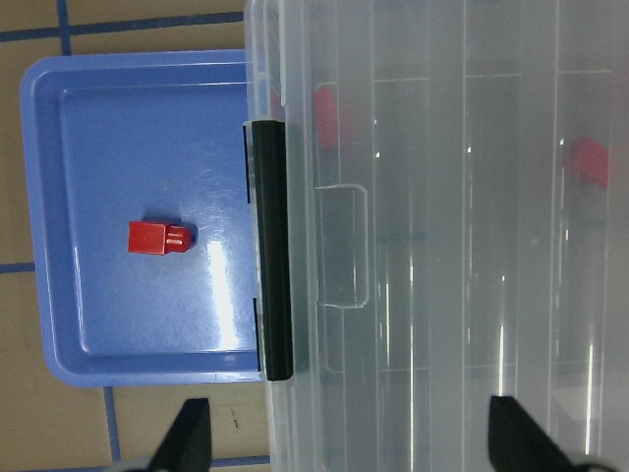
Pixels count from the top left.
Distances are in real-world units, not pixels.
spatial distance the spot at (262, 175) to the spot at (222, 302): 22 cm
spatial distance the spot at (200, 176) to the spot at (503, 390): 35 cm
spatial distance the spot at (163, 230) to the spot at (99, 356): 17 cm
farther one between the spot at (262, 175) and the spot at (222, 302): the spot at (222, 302)
